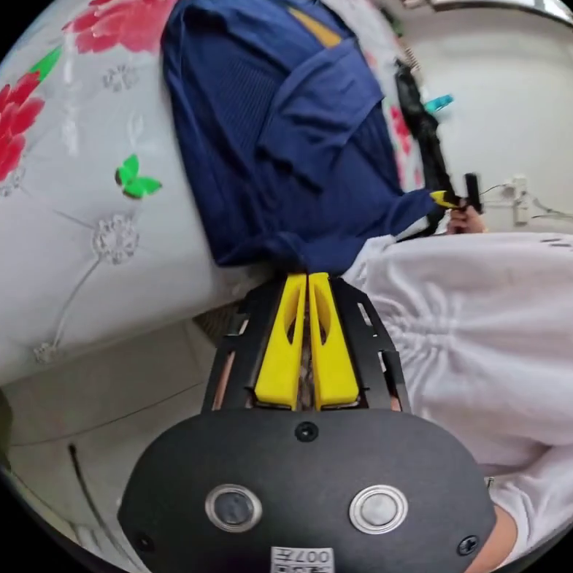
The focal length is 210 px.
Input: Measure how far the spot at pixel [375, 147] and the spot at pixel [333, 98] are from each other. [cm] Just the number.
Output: 13.3
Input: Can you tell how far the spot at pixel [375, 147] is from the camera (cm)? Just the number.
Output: 30.5
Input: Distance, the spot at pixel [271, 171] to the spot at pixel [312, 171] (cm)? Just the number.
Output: 5.4
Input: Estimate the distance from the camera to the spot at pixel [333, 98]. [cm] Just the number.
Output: 21.8
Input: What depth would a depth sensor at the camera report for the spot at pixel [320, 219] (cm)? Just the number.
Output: 22.0
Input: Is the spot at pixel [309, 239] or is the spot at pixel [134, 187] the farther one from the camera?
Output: spot at pixel [309, 239]
